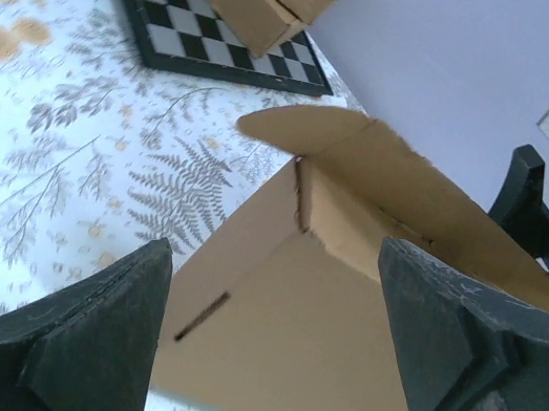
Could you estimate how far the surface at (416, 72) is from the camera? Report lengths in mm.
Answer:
Its depth is about 733 mm.
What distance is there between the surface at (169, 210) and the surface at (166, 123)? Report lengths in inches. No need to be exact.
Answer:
I get 4 in.
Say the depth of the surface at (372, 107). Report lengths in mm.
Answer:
Depth: 793 mm.
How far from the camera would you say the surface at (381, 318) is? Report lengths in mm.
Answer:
Depth: 246 mm.
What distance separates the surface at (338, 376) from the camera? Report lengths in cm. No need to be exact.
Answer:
Its depth is about 29 cm.
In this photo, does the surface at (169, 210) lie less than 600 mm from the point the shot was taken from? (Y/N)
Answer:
Y
